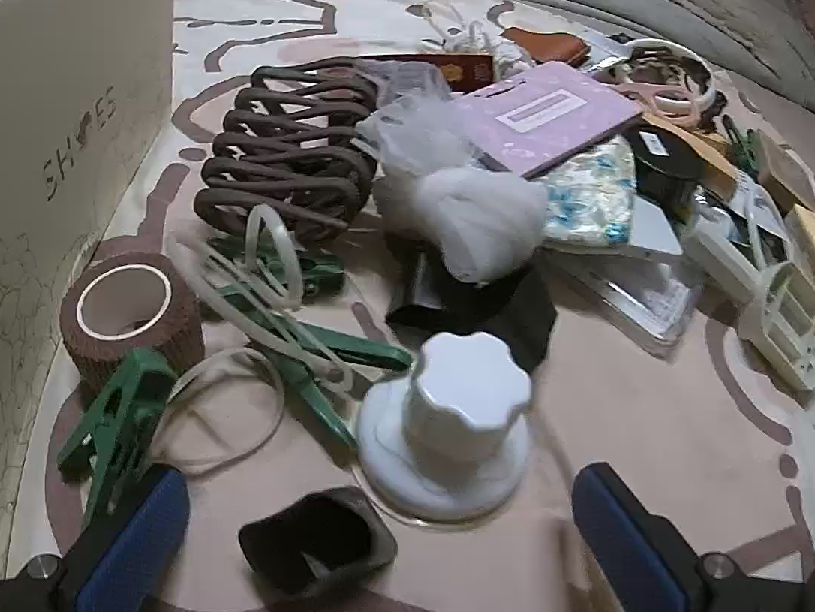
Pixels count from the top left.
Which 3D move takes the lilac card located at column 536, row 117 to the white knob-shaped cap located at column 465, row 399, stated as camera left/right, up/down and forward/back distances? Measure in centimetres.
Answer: left 5.6cm; down 11.9cm; back 8.8cm
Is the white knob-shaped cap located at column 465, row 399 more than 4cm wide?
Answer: no
